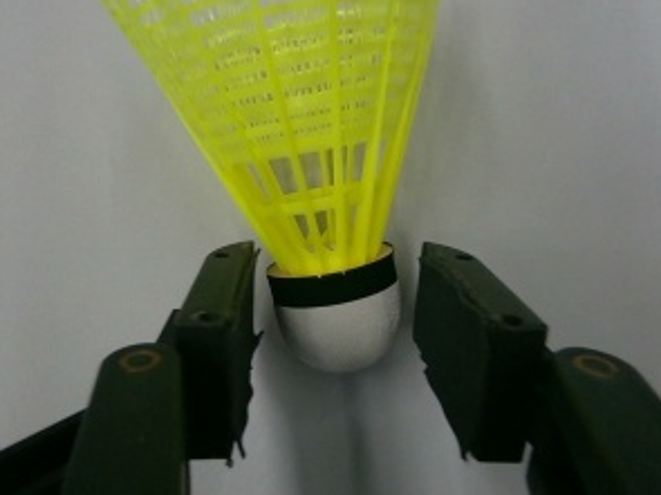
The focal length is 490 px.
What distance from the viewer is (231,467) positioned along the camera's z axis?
0.364ft

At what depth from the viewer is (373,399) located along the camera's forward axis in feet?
0.371

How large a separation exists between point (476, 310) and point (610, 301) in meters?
0.062

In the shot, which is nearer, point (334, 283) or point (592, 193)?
point (334, 283)

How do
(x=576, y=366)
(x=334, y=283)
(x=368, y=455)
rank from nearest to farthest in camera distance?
(x=576, y=366)
(x=334, y=283)
(x=368, y=455)

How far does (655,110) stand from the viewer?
0.122 metres

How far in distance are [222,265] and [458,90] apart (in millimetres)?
74

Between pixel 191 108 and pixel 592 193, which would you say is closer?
pixel 191 108

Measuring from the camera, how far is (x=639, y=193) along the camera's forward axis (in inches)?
4.70

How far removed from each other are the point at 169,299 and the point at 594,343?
0.099 m

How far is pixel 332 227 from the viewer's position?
83 mm

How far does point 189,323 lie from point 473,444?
1.77 inches

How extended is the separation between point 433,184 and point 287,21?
6.0 centimetres

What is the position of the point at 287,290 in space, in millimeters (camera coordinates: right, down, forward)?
(-8, 7, 86)

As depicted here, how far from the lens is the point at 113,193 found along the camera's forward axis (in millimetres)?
116

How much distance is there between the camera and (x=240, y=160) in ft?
0.252

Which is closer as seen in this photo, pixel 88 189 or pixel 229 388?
pixel 229 388

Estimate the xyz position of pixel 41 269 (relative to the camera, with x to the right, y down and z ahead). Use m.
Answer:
(-0.071, 0.006, 0.114)

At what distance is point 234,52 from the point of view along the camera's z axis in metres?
0.073

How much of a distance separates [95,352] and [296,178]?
73 mm

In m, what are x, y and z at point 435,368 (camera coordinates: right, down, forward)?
(0.018, 0.021, 0.086)

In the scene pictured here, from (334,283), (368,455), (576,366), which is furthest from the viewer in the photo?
(368,455)

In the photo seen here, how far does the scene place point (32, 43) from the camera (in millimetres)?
120
